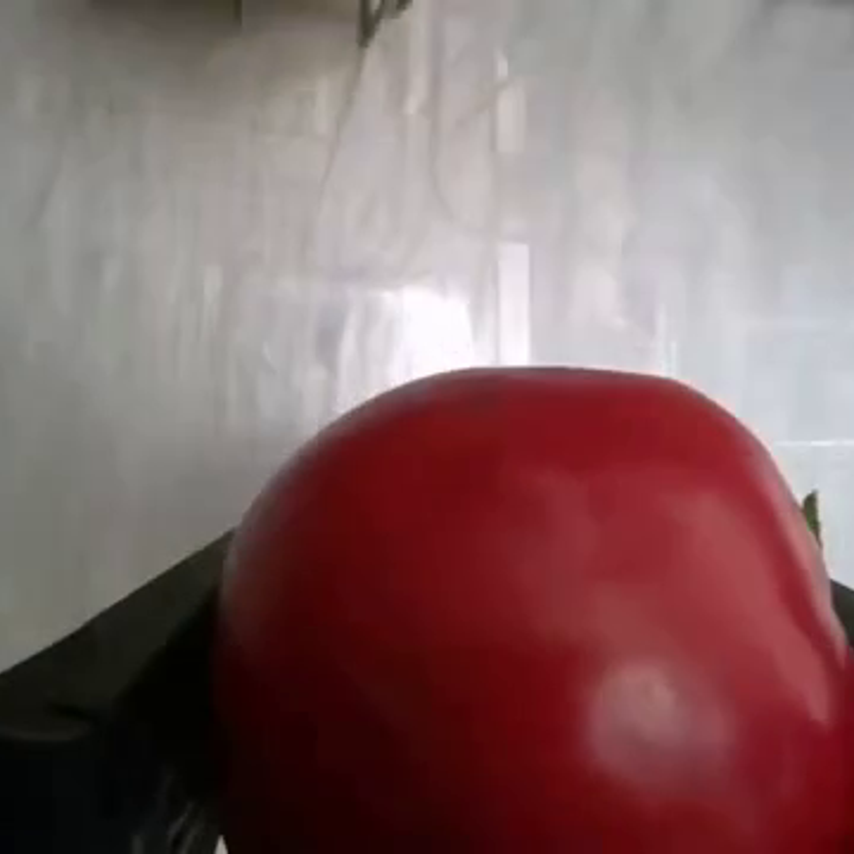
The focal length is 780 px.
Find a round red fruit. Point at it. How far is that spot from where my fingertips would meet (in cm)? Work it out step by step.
Where the fingertips would meet: pixel (478, 564), depth ≈ 10.9 cm
Round red fruit: pixel (549, 620), depth ≈ 5.9 cm
Ahead = object depth - fingertip depth = 5.9 - 10.9 = -5.0 cm
Right of the fingertips ≈ 0.1 cm
Down from the fingertips ≈ -0.4 cm
Distance = sqrt(ahead^2 + right^2 + down^2) = sqrt((-5.0)^2 + 0.1^2 + (-0.4)^2) = 5.0 cm
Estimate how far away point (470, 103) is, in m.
0.17
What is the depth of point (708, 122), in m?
0.19
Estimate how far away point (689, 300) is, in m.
0.18
